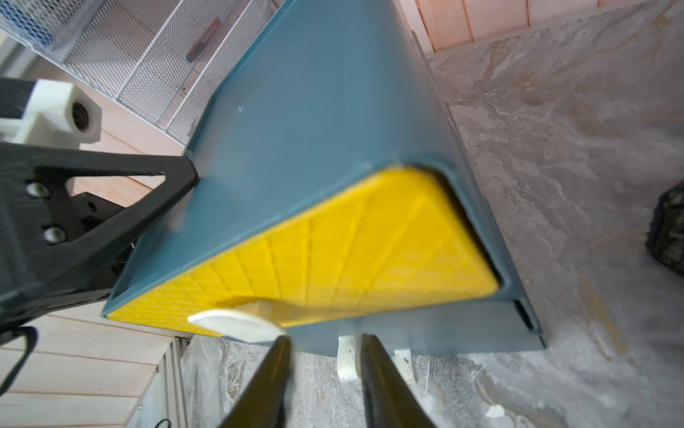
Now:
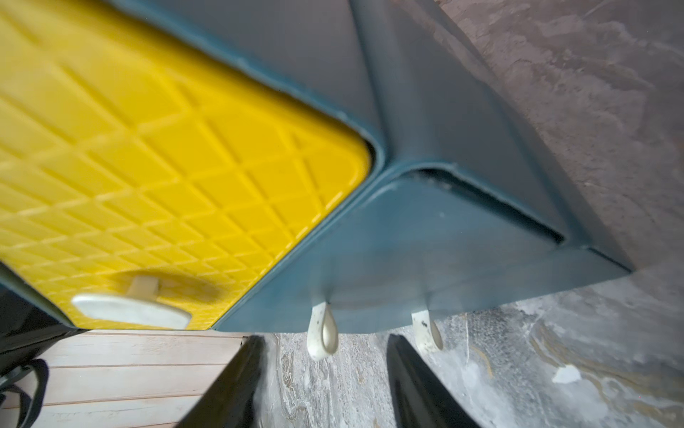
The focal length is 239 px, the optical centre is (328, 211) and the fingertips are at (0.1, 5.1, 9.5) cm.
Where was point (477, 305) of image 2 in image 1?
[446, 352]
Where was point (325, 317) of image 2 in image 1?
[359, 348]
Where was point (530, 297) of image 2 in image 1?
[480, 352]
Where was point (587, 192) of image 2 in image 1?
[526, 288]
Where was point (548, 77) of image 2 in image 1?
[513, 198]
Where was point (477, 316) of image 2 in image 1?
[437, 359]
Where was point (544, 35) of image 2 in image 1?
[514, 168]
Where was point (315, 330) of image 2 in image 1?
[346, 357]
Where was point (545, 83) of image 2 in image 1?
[510, 202]
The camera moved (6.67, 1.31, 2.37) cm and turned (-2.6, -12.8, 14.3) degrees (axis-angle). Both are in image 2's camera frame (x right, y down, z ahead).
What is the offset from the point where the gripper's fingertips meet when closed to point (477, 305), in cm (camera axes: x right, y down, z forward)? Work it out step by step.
Same point in image 1: (446, 352)
Lens distortion: small
Without the rotation = (446, 352) rotated by (2.6, 12.8, -14.3) degrees = (554, 315)
Parallax in x = 554 - 477 = 77 px
Pixels from centre = 554 - 328 = 226 px
Depth = (focal length * move right - pixels from centre * move ahead) / parallax = (239 * 6.67 - 226 * 2.37) / 77 = (1594.13 - 535.62) / 77 = 1058.51 / 77 = 13.7 cm
Right of the camera ≈ 8.7 cm
Down from the camera ≈ 5.0 cm
Offset = (right, down, depth) - fingertips = (8.7, 5.0, 13.7) - (0.1, 5.1, 9.5) = (8.6, -0.1, 4.2) cm
Between the fingers? no
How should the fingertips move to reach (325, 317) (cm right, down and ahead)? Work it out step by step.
Same point in image 1: (359, 348)
Lens distortion: small
Without the rotation = (359, 348) rotated by (2.6, 12.8, -14.3) degrees = (448, 324)
Parallax in x = 448 - 325 = 123 px
Pixels from centre = 448 - 328 = 120 px
Depth = (focal length * move right - pixels from centre * move ahead) / parallax = (239 * 6.67 - 120 * 2.37) / 123 = (1594.13 - 284.4) / 123 = 1309.73 / 123 = 10.6 cm
Right of the camera ≈ -0.1 cm
Down from the camera ≈ 4.5 cm
Offset = (right, down, depth) - fingertips = (-0.1, 4.5, 10.6) - (0.1, 5.1, 9.5) = (-0.2, -0.6, 1.1) cm
Between the fingers? maybe
